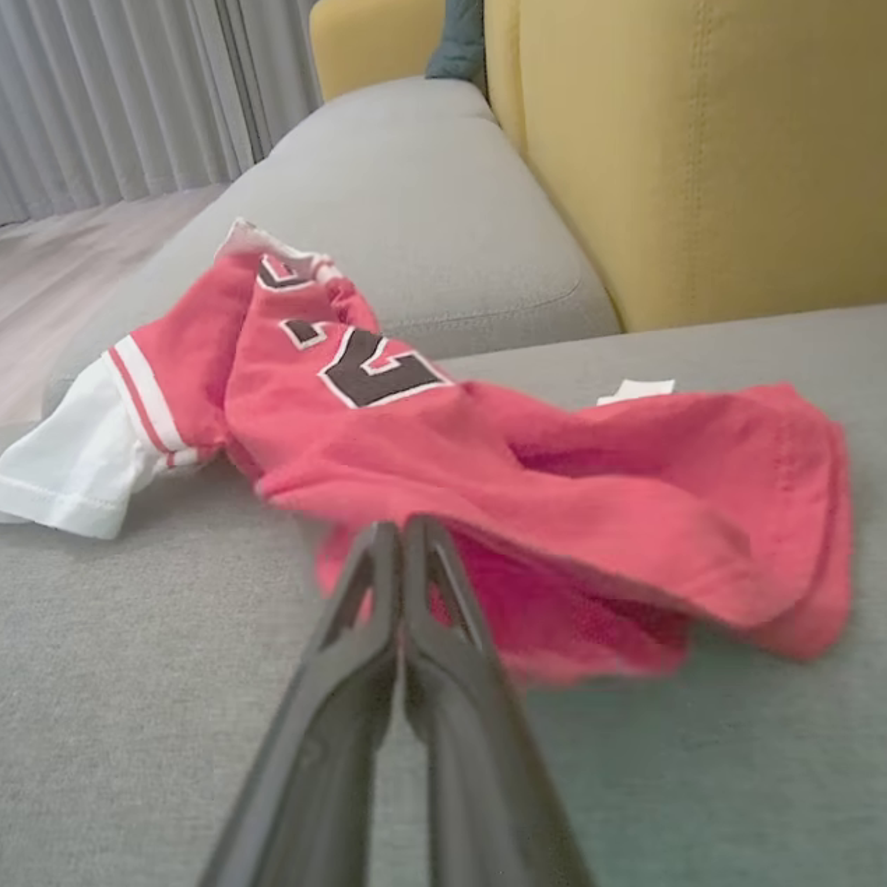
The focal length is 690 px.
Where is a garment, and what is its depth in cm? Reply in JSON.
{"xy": [644, 513], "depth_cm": 20.2}
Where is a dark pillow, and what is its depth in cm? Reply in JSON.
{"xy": [457, 63], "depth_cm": 208.9}
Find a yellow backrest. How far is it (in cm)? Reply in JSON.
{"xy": [805, 105], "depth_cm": 43.1}
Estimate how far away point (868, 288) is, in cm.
49.1
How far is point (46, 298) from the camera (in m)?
2.277
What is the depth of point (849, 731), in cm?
17.9
